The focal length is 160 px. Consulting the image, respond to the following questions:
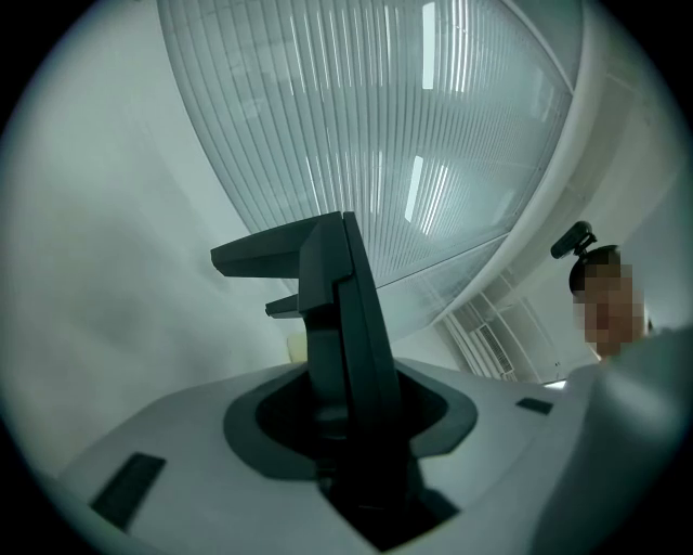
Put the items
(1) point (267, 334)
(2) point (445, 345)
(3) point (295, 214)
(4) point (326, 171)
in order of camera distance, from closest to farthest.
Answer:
1. (1) point (267, 334)
2. (4) point (326, 171)
3. (3) point (295, 214)
4. (2) point (445, 345)

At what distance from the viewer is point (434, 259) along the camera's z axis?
2.604 ft

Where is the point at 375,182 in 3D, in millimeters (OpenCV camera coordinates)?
(69, -237, 371)

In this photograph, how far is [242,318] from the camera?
19.7cm

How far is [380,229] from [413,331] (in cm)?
245.5

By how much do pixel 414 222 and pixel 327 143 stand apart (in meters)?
0.393

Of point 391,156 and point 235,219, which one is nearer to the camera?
point 235,219

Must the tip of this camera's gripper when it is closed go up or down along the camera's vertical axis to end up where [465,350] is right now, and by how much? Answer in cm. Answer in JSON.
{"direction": "down", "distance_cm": 112.8}

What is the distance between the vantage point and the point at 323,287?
0.314 feet

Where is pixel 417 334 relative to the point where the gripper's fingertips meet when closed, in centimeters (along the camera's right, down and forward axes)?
(125.4, 97.4, 261.1)

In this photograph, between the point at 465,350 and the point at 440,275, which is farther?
the point at 465,350

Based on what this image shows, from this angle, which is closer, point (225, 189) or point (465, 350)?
point (225, 189)

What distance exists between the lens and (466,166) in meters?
0.402

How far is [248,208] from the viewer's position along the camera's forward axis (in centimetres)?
30.6

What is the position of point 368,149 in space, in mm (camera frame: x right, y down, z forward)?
(46, -278, 298)

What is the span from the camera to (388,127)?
0.880 ft

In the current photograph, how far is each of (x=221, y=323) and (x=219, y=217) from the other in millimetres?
166

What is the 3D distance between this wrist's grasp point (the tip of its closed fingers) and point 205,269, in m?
0.187

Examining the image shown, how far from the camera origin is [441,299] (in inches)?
62.82

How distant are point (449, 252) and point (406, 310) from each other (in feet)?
2.237

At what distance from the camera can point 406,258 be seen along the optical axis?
703 millimetres

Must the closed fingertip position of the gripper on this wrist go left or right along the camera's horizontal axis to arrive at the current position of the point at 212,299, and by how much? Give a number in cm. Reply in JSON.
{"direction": "left", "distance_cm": 15.7}

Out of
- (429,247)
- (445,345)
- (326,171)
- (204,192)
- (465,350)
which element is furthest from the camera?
(445,345)

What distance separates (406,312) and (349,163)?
4.384 feet

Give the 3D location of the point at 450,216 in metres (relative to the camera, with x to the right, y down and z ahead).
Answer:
(0.424, -0.251, 0.580)

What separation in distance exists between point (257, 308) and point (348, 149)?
0.355 metres

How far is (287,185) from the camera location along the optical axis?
12.00 inches
